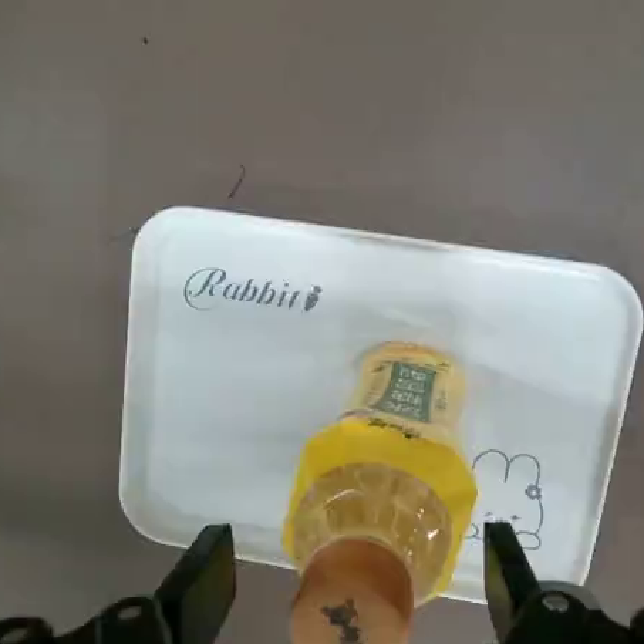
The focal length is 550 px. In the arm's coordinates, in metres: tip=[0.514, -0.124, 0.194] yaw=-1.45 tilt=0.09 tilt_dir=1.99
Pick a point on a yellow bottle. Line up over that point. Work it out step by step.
Yellow bottle: at (383, 498)
Going straight down, the gripper lands at: (362, 536)
Error right in the picture ≈ 0.005 m
Error up in the picture ≈ 0.009 m
Picture right, in the arm's axes = (cos(yaw), sin(yaw)) = (cos(-1.45), sin(-1.45)) = (0.121, -0.993)
Picture up, in the arm's axes = (-sin(yaw), cos(yaw)) = (0.993, 0.121)
Move = error right × picture right + error up × picture up = 0.005 × (0.121, -0.993) + 0.009 × (0.993, 0.121) = (0.010, -0.004) m
Target = tip + move = (0.514, -0.124) + (0.010, -0.004) = (0.524, -0.128) m
Distance to move = √(0.010² + (-0.004)²) = 0.011 m
Lined up before moving (within 0.02 m)? 0.011 < 0.02, so yes
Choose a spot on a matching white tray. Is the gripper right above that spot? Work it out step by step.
Matching white tray: at (256, 312)
Going straight down, the gripper lands at: (362, 536)
Error right in the picture ≈ -0.094 m
Error up in the picture ≈ 0.048 m
Picture right, in the arm's axes = (cos(yaw), sin(yaw)) = (cos(-1.45), sin(-1.45)) = (0.121, -0.993)
Picture up, in the arm's axes = (-sin(yaw), cos(yaw)) = (0.993, 0.121)
Move = error right × picture right + error up × picture up = -0.094 × (0.121, -0.993) + 0.048 × (0.993, 0.121) = (0.036, 0.099) m
Target = tip + move = (0.514, -0.124) + (0.036, 0.099) = (0.550, -0.025) m
Distance to move = √(0.036² + 0.099²) = 0.105 m
Lined up (within 0.02 m)? 0.105 ≥ 0.02, so no
